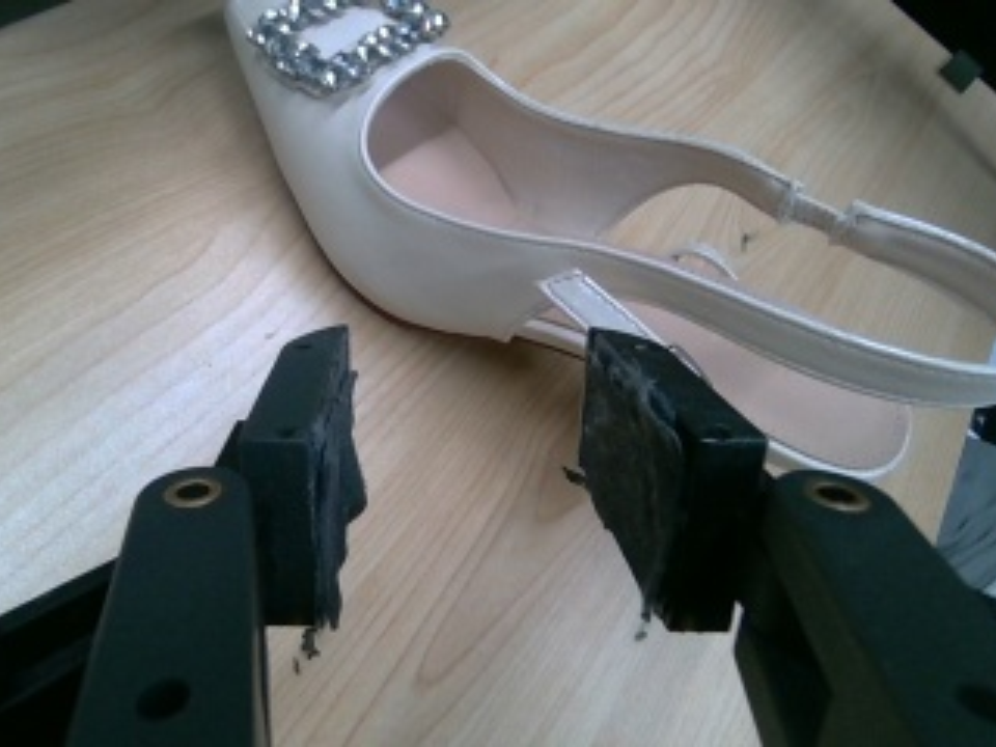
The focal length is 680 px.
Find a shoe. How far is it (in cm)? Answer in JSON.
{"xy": [462, 191], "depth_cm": 24.3}
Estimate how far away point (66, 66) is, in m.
0.212
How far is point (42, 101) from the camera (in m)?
0.204
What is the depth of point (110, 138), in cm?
20.7
